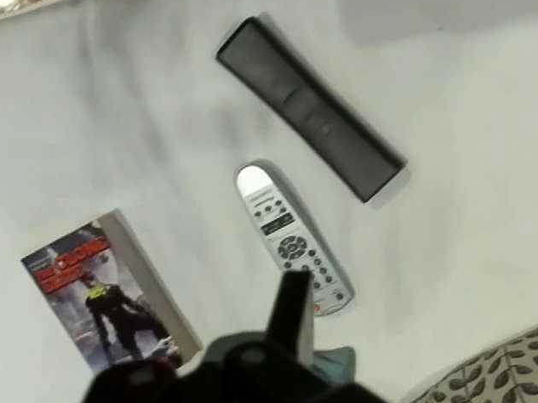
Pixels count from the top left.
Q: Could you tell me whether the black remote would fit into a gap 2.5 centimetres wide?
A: No
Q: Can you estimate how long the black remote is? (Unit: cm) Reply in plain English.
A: I'd say 19.1 centimetres.
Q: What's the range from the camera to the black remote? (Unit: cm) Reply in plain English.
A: Estimated at 55.8 centimetres.
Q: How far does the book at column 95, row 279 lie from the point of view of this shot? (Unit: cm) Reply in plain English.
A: It's roughly 62.9 centimetres from the lens.
